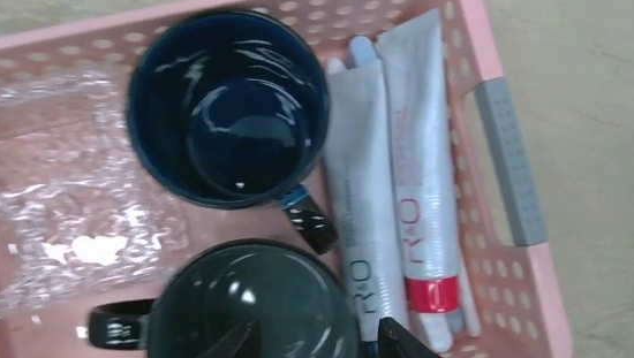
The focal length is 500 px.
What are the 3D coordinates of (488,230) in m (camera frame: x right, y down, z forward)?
(0.087, 0.026, 0.250)

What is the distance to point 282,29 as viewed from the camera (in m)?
0.222

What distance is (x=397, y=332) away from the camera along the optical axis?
0.121 meters

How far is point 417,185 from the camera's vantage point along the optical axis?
266 millimetres

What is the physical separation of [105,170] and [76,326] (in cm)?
9.1

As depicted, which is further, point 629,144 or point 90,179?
point 629,144

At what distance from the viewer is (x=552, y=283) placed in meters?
0.224

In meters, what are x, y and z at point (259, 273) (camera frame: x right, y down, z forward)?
(-0.024, 0.040, 0.210)

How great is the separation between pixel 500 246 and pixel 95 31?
21.4cm

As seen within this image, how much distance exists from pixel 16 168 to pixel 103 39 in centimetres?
11.0

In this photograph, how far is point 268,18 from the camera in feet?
0.729

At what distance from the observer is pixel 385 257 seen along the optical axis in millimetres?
273

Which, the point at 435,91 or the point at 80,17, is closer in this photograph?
the point at 435,91

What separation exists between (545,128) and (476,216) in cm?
10.1

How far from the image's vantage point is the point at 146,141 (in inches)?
8.83

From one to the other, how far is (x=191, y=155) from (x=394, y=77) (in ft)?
0.396

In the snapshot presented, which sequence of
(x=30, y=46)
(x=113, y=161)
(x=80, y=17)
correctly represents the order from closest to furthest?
(x=30, y=46) < (x=113, y=161) < (x=80, y=17)

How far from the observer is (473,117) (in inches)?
9.79

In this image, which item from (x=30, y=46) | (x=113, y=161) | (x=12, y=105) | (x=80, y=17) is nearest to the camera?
(x=30, y=46)

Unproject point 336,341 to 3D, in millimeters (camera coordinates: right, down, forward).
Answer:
(8, 68, 205)

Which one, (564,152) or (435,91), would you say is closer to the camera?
(435,91)

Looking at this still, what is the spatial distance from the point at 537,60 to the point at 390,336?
0.879 feet

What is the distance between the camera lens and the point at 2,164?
286 millimetres
